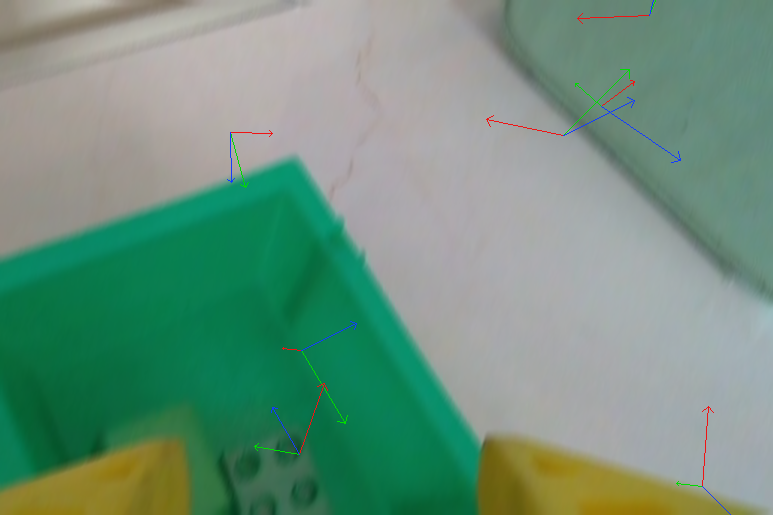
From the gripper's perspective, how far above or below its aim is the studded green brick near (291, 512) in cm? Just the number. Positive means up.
-11.2

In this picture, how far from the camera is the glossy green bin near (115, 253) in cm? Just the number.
17.8

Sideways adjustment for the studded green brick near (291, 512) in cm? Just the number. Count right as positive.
-1.4

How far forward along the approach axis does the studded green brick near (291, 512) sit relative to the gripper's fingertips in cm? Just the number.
8.6

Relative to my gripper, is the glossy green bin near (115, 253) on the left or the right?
left

